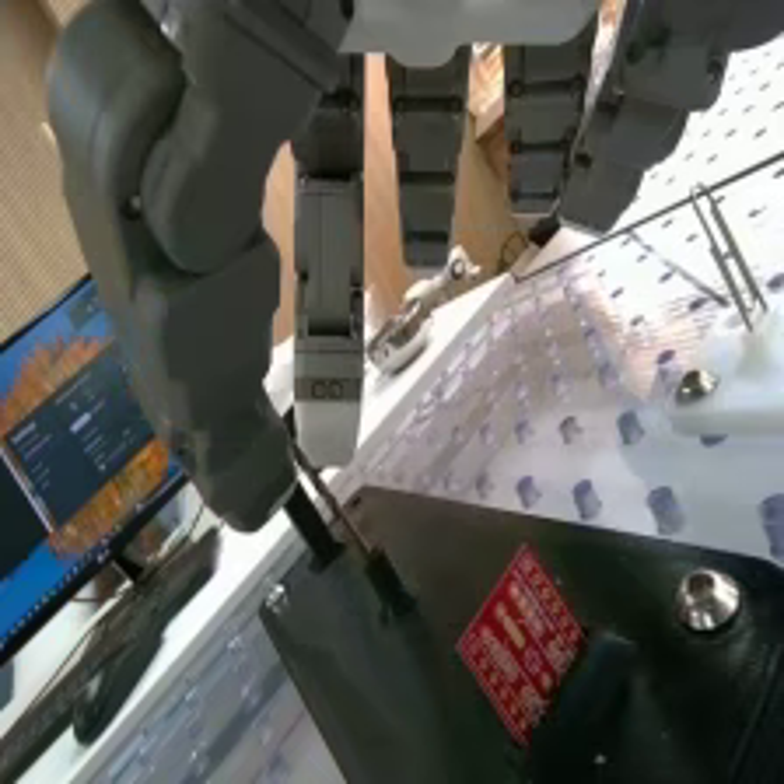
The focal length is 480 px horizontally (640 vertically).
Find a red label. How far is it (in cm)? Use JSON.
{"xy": [523, 638], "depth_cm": 8.4}
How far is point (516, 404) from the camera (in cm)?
21.4
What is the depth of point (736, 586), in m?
0.080
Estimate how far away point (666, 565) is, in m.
0.091
